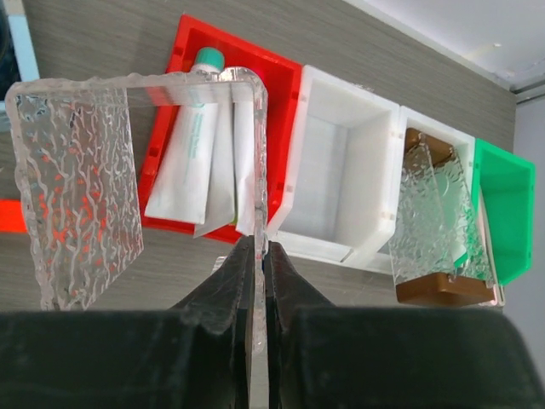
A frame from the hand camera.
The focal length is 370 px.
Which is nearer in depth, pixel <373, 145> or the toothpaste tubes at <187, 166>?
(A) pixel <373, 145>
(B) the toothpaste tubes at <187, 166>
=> (B)
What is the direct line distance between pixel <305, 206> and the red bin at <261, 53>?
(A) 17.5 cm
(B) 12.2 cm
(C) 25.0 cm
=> (A)
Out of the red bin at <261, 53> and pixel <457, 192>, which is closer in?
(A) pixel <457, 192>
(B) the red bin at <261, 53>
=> (B)
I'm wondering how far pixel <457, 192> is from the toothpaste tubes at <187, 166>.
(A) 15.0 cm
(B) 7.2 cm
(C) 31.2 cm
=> (C)
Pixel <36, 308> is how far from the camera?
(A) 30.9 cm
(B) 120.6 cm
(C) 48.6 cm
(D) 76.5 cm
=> (A)
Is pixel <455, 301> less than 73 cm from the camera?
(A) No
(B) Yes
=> (B)
